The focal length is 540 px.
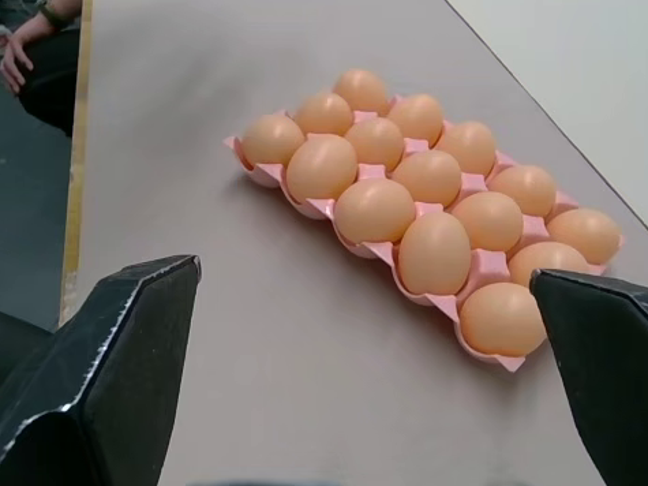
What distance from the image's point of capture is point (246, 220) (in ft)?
1.118

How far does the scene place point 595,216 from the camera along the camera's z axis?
1.036 feet

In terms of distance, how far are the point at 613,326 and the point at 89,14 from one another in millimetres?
566

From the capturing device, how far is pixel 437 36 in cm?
54.6

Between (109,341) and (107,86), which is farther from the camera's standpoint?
(107,86)

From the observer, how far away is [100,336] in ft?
0.212

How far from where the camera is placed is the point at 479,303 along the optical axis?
27.1 centimetres

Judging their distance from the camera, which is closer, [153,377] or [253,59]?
[153,377]

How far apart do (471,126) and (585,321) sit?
29.7 centimetres

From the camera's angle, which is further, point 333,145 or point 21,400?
point 333,145

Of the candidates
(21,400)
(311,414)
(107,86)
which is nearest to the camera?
(21,400)

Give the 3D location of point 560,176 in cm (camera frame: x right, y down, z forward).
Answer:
(18.0, -5.1, 40.8)

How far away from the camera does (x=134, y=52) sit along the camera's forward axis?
18.48 inches

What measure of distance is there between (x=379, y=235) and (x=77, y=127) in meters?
0.244

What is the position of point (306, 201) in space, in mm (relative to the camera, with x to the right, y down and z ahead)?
(-10, -24, 312)

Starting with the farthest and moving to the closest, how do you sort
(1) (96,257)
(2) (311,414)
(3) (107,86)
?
1. (3) (107,86)
2. (1) (96,257)
3. (2) (311,414)

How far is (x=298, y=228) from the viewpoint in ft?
1.119

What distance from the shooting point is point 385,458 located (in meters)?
0.241

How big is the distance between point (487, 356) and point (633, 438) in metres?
0.201

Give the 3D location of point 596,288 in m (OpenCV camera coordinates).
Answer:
(0.042, 0.007, 0.081)

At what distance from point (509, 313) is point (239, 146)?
196 mm

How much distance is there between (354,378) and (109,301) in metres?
0.210

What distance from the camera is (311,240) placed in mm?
335
